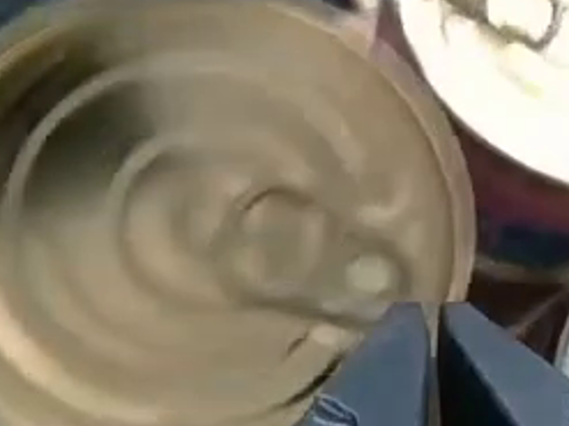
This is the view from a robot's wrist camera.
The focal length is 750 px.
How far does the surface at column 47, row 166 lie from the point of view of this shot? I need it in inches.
5.5 in

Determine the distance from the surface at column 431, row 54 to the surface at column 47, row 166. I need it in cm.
8.2 cm

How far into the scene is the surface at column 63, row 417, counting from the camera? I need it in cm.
12.1 cm

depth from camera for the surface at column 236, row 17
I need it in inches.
5.8 in

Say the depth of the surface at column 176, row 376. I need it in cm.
12.6 cm

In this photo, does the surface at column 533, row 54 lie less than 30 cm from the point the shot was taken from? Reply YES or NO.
YES

